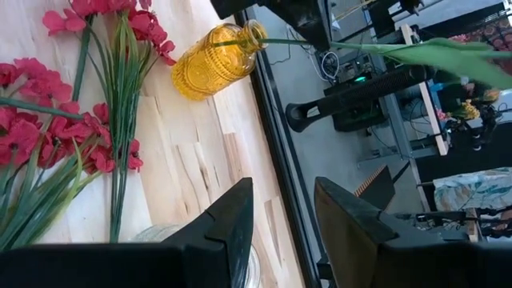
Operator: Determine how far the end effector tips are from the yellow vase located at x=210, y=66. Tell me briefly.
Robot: The separation between the fingertips and the yellow vase located at x=210, y=66 measures 23.0 centimeters.
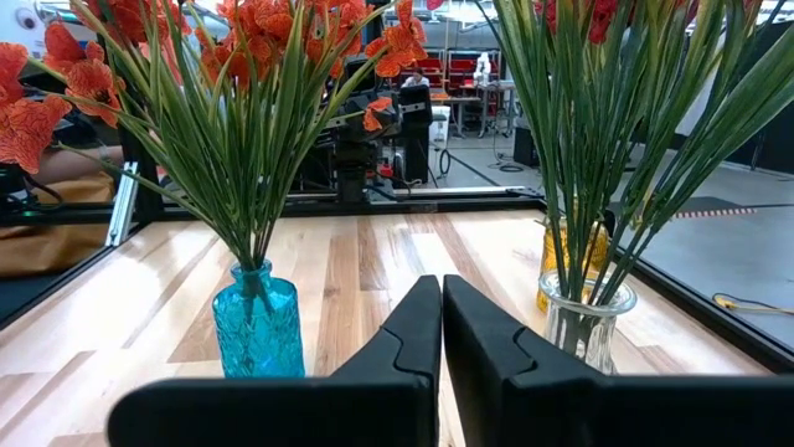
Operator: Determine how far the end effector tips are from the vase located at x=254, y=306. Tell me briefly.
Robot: The separation between the fingertips and the vase located at x=254, y=306 measures 22.0 centimeters.
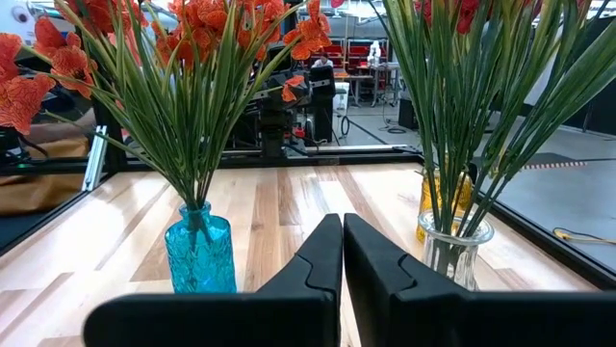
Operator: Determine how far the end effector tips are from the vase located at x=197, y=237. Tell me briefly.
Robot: The separation between the fingertips and the vase located at x=197, y=237 measures 22.1 centimeters.
